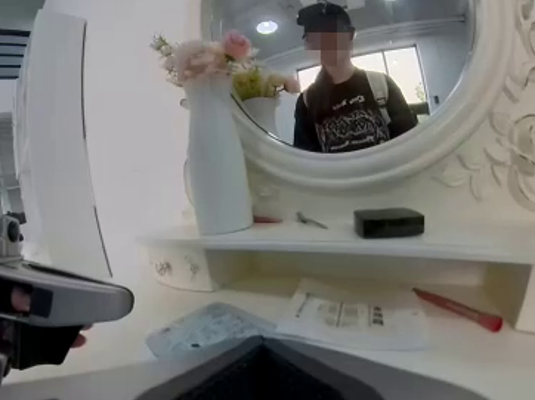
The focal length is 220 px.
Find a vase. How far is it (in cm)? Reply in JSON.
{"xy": [215, 151], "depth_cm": 29.8}
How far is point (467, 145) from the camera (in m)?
0.21
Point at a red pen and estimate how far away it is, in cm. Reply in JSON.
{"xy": [448, 303], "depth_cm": 20.8}
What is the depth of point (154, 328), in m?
0.25
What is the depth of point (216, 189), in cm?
30.5
